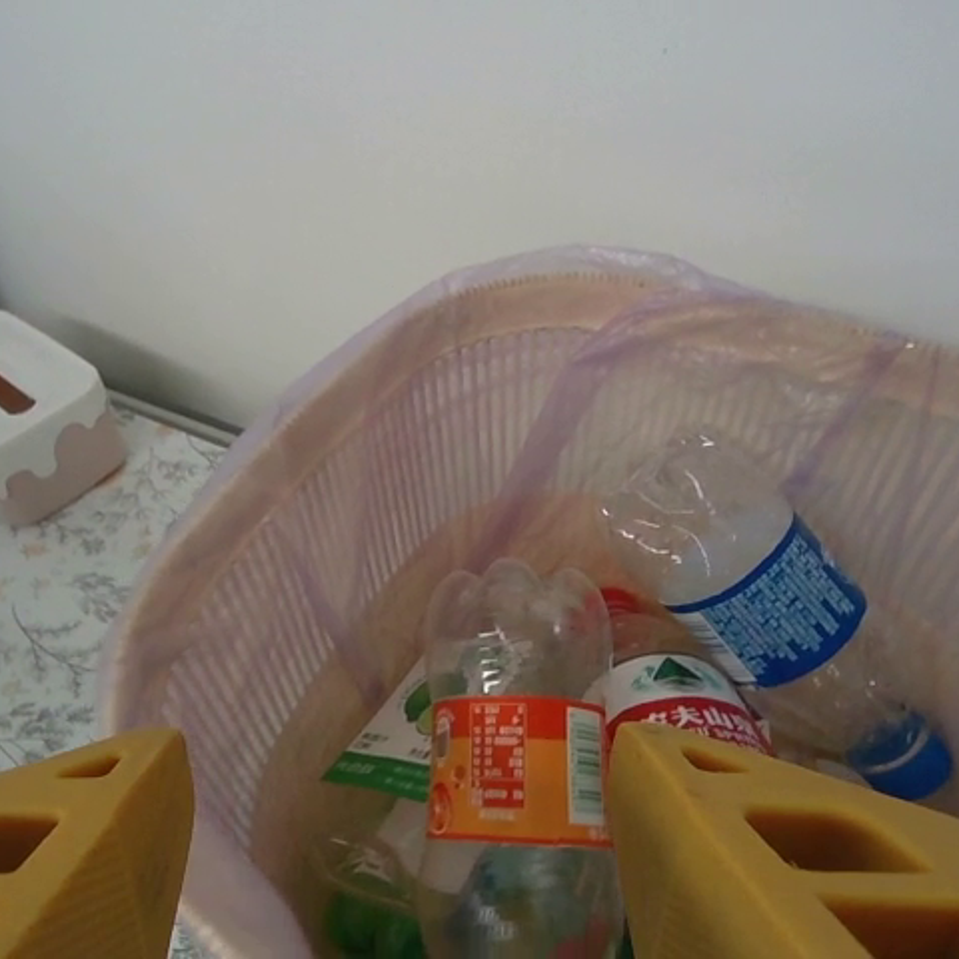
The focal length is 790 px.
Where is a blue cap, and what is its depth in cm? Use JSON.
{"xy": [906, 764], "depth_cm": 28.4}
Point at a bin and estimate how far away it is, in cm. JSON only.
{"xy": [458, 438], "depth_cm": 30.8}
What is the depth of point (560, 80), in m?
0.394
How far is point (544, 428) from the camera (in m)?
0.319
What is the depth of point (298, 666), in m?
0.275
